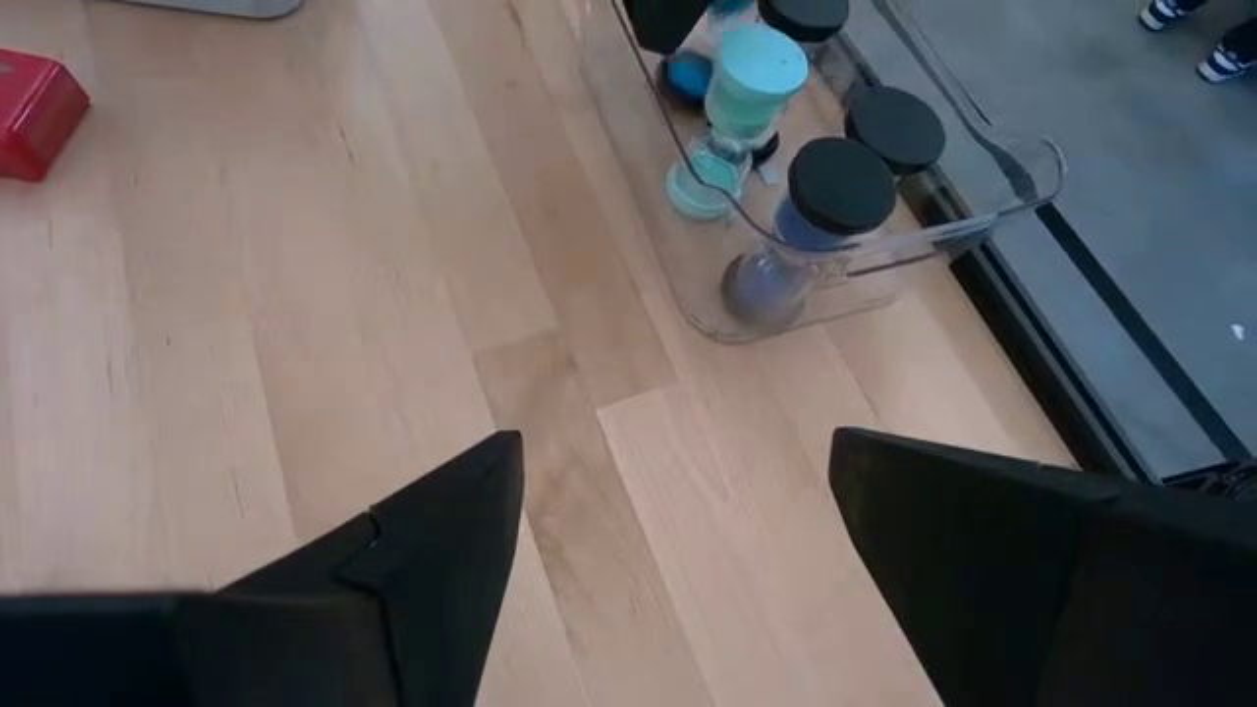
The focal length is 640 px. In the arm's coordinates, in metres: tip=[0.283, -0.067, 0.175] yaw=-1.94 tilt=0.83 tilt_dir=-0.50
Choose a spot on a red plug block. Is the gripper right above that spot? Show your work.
Red plug block: at (46, 101)
Going straight down, the gripper lands at: (583, 585)
Error right in the image ≈ -0.270 m
Error up in the image ≈ 0.210 m
Image right, in the arm's axes = (cos(yaw), sin(yaw)) = (cos(-1.94), sin(-1.94)) = (-0.361, -0.933)
Image up, in the arm's axes = (-sin(yaw), cos(yaw)) = (0.933, -0.361)
Move = error right × image right + error up × image up = -0.270 × (-0.361, -0.933) + 0.210 × (0.933, -0.361) = (0.293, 0.176) m
Target = tip + move = (0.283, -0.067) + (0.293, 0.176) = (0.576, 0.109) m
Length of the move = √(0.293² + 0.176²) = 0.342 m
Lined up (within 0.02 m)? 0.342 ≥ 0.02, so no
